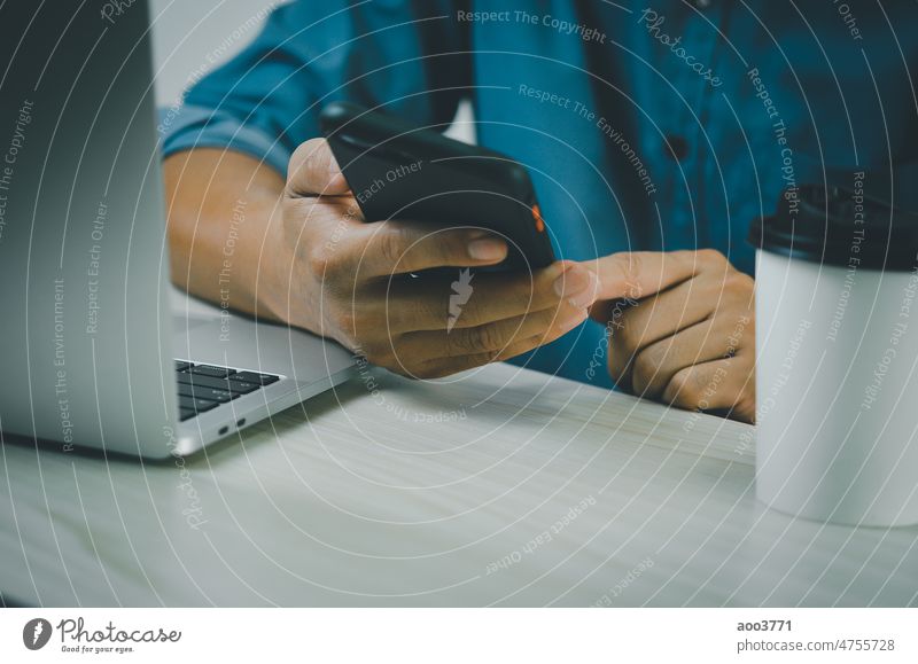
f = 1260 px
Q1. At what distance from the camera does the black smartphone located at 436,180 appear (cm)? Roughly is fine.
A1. 60 centimeters

